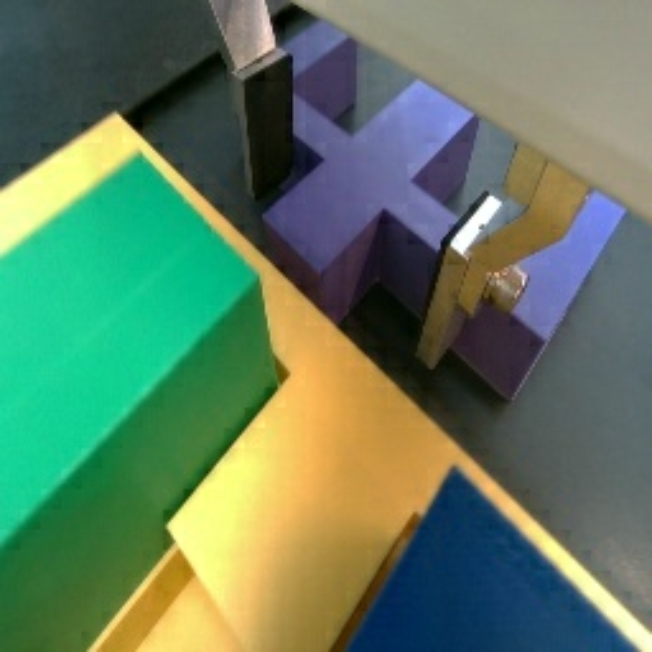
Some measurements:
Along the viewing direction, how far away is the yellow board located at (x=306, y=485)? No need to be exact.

It's 8 cm away.

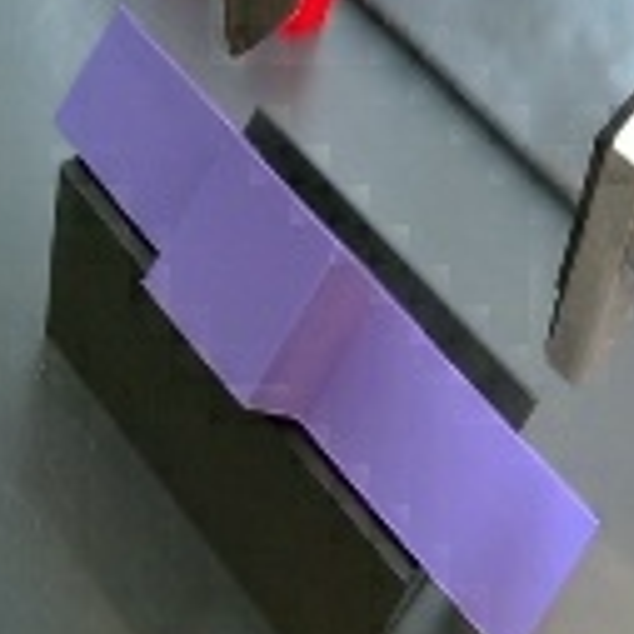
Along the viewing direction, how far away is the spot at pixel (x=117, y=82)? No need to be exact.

It's 21 cm away.

